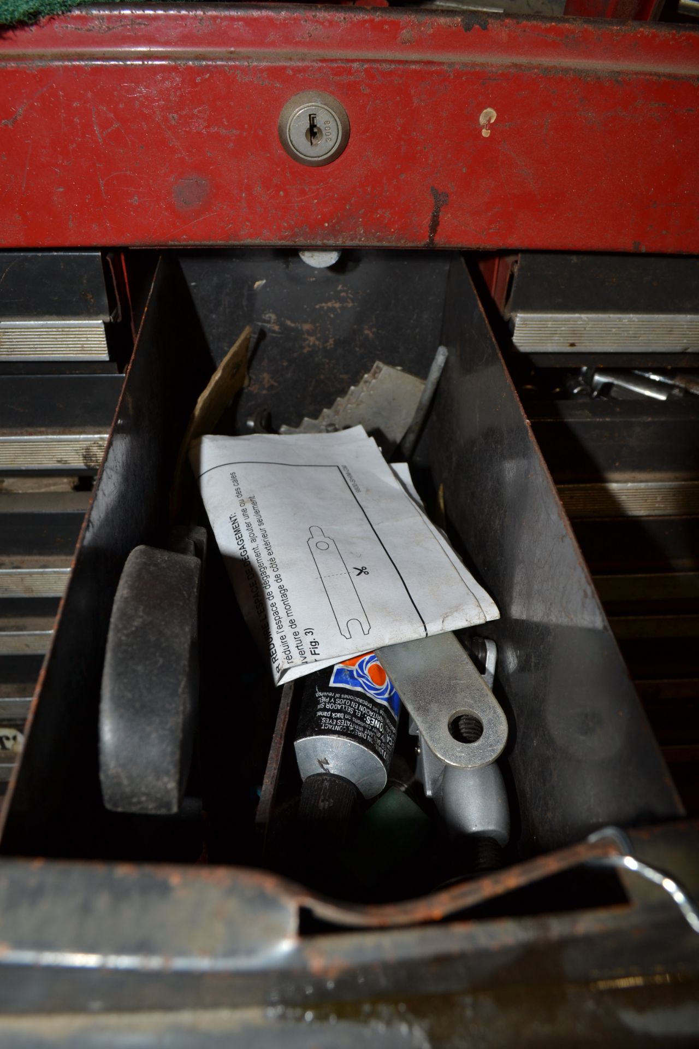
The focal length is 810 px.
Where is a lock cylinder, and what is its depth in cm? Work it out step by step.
Position in the image: (313, 128)
Endpoints: (306, 92), (321, 166)
Apparent size = sqrt((321 - 306)^2 + (166 - 92)^2) = 76 px
Actual size: about 2.2 cm
Distance = focal length * actual size / apparent size = 810 * 2.2 / 76 = 23.4 cm
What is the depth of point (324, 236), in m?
0.250
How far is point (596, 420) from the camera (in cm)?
28.9
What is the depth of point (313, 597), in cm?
23.4
